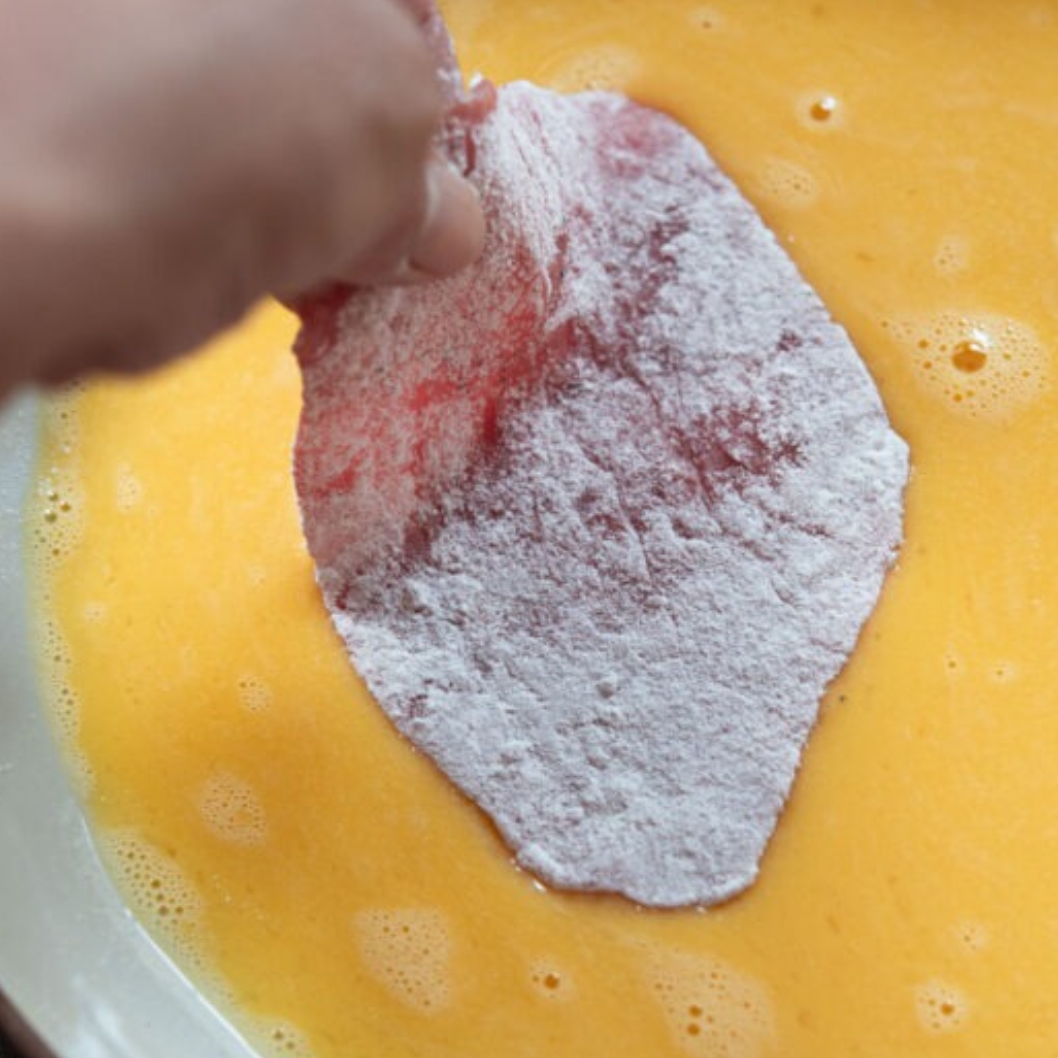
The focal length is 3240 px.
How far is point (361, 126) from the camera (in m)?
0.377
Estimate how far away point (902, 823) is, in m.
0.471
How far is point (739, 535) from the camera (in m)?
0.486
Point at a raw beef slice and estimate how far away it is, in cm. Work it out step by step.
Pixel: (599, 500)
Opposite edges: (555, 97), (642, 898)
Apparent size = sqrt((642 - 555)^2 + (898 - 97)^2) = 806 px
Actual size ≈ 12.0 cm
Depth = focal length * actual size / apparent size = 3240 * 12.0 / 806 = 48.2 cm
